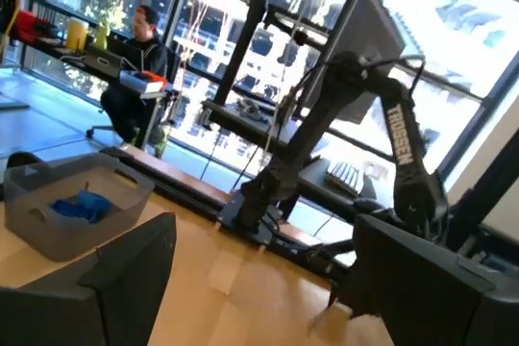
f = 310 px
Q: Is the grey bin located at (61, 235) left or right of the gripper, and by how much?
A. 24.5 cm to the right
B. 24.5 cm to the left
A: B.
Q: How far is the grey bin beyond where the jaws currently end, along the gripper axis?
A. 137.6 cm
B. 79.7 cm
C. 26.7 cm
D. 46.2 cm
A: C.
